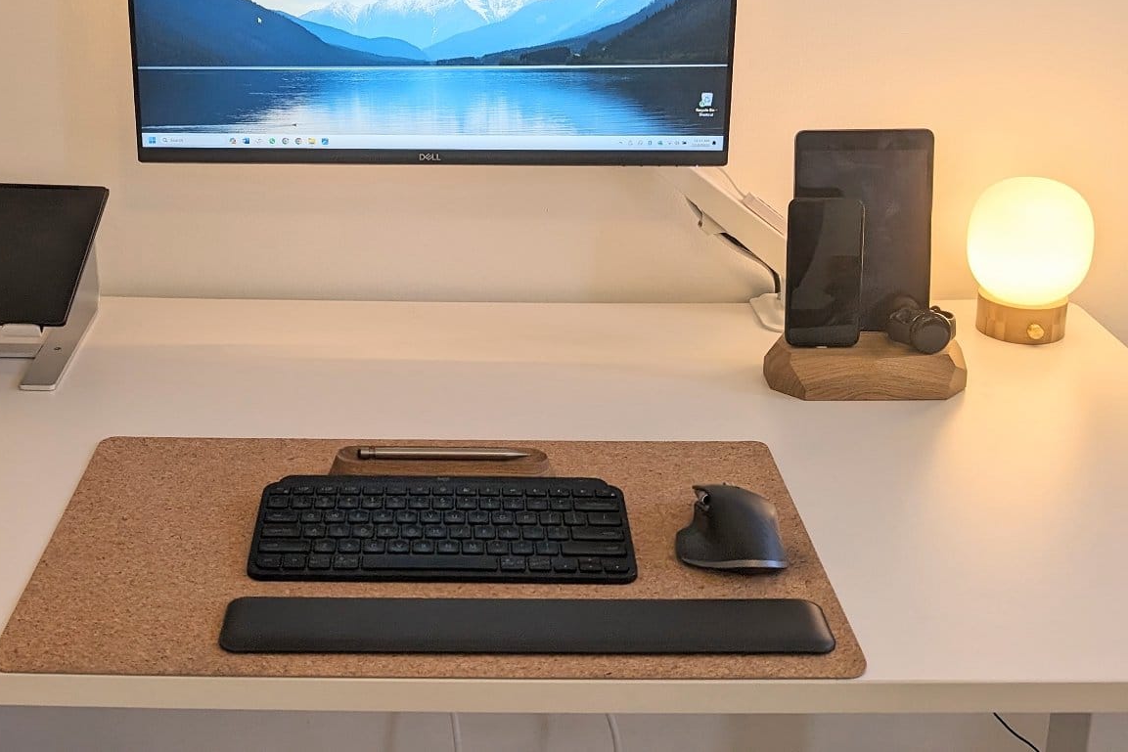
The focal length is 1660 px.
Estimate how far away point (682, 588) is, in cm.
123.0
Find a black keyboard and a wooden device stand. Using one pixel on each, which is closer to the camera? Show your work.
Black keyboard: pixel (439, 531), depth ≈ 128.1 cm
Wooden device stand: pixel (864, 371), depth ≈ 151.6 cm
Comparison: 128.1 < 151.6
Closer: black keyboard
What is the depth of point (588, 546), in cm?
126.8
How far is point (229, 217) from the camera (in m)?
1.79
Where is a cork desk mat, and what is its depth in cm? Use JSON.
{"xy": [201, 533], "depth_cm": 129.9}
